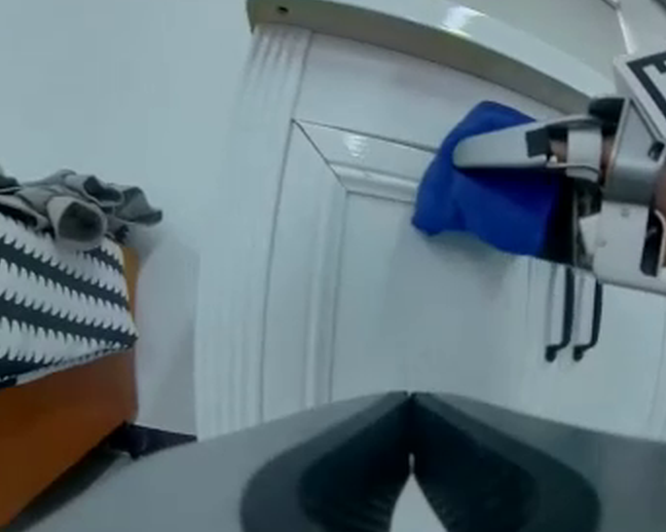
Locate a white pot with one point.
I can't find the white pot in this picture.
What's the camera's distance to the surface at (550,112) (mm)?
approx. 235 millimeters
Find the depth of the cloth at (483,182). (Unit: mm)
approx. 183 millimeters
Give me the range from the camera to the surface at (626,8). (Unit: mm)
approx. 939 millimeters
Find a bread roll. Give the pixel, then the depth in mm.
There isn't a bread roll in this view.
